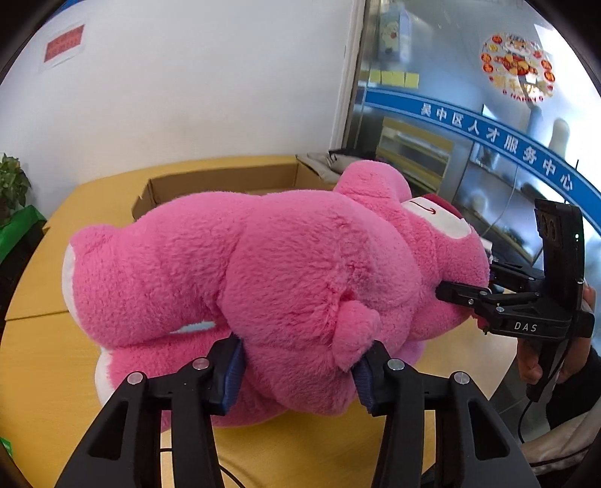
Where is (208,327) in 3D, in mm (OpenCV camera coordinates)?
(-47, 36, 112)

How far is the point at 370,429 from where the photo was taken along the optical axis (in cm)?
21.9

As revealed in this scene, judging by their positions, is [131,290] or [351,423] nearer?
[131,290]

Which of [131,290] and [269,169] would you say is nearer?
[131,290]

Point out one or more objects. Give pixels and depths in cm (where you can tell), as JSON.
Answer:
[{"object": "open cardboard box", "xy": [225, 184], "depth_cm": 60.7}, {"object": "yellow table", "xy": [34, 360]}, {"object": "black cable", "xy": [233, 476]}, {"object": "big pink plush bear", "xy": [271, 270], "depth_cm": 9.2}]

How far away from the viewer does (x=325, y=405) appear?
0.09 m

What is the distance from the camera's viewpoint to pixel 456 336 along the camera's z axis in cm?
34.1

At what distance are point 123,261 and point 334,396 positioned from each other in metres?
0.12

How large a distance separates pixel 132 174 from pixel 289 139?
0.76m

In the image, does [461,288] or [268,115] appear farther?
[268,115]

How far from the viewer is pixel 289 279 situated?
0.295 feet

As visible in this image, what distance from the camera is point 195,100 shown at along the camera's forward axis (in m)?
0.74

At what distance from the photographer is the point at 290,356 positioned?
9.0 cm

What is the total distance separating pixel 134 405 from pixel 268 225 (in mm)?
86

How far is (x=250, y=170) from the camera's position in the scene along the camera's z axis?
0.62 metres

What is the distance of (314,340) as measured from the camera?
0.286ft

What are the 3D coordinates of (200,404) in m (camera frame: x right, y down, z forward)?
(-0.028, 0.043, 0.054)

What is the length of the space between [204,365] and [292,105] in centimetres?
114.1
